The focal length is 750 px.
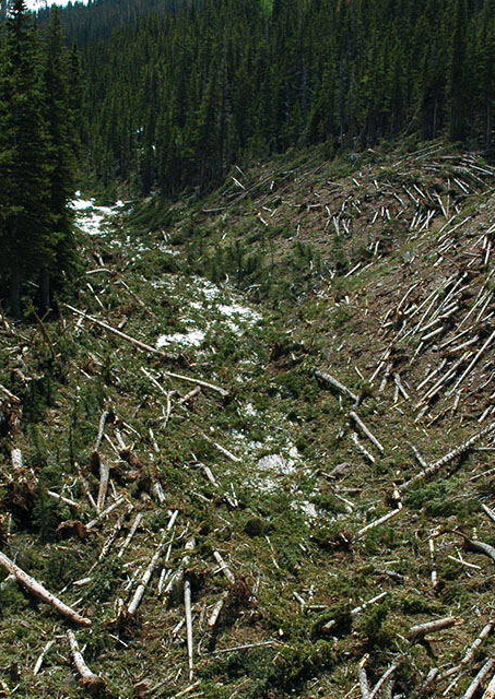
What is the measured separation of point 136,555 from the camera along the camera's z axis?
16907 mm

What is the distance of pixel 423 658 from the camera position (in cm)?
1234

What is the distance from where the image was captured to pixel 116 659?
546 inches

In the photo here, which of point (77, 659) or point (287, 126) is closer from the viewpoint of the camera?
point (77, 659)

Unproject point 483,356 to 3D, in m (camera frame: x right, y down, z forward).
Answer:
(8.04, 0.29, 25.88)

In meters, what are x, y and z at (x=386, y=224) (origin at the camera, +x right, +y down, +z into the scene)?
(8.45, -7.58, 46.64)

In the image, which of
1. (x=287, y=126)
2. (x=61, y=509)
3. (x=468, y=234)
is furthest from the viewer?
(x=287, y=126)

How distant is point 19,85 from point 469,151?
1506 inches

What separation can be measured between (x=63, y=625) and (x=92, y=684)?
7.02ft

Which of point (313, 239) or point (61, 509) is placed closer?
point (61, 509)

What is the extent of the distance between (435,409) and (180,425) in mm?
8403

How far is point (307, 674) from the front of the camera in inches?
505

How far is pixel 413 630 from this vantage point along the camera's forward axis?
518 inches

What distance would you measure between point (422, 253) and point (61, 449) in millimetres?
22212

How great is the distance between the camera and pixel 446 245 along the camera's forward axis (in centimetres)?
3508

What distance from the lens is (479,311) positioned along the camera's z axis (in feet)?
93.3

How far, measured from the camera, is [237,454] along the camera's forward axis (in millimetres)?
23296

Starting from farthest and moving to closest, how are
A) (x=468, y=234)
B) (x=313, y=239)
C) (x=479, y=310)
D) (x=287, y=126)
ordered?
1. (x=287, y=126)
2. (x=313, y=239)
3. (x=468, y=234)
4. (x=479, y=310)

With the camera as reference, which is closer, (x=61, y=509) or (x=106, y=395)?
(x=61, y=509)

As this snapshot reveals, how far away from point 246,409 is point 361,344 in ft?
21.8

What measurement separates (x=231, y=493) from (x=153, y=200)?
62.3 metres

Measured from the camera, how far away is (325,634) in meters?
13.8

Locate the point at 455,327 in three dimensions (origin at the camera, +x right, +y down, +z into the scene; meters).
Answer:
(7.81, -0.80, 28.62)
